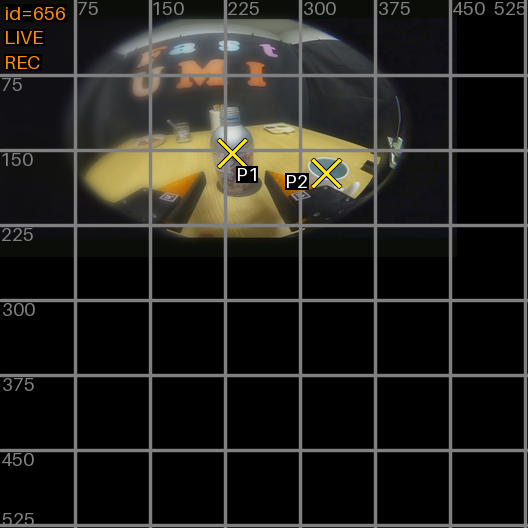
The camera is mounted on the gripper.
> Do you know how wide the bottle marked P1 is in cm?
6 centimeters
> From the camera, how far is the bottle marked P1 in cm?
16 centimeters
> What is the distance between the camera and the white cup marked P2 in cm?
13 centimeters
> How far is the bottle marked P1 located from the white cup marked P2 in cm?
16 centimeters
